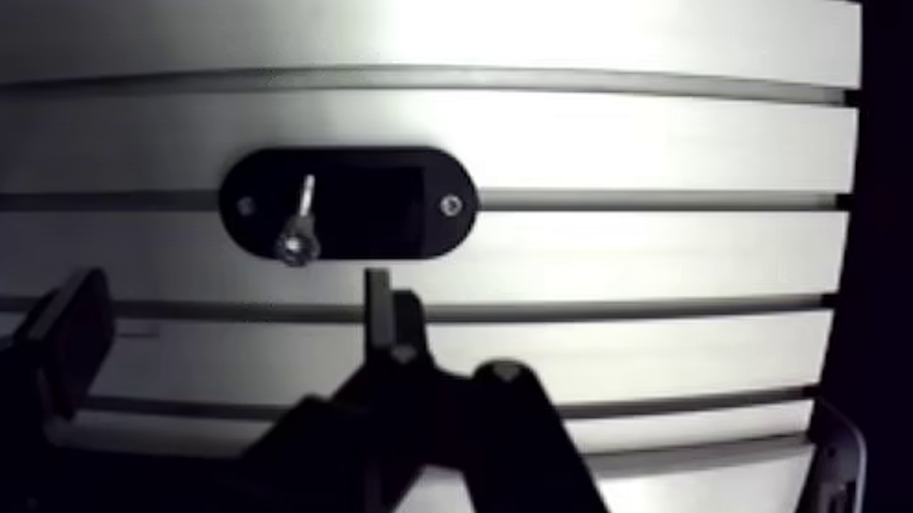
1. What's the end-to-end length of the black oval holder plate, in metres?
0.104 meters
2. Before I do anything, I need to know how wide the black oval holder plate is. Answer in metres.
0.043 meters
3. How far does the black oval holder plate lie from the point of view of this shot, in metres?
0.276 meters
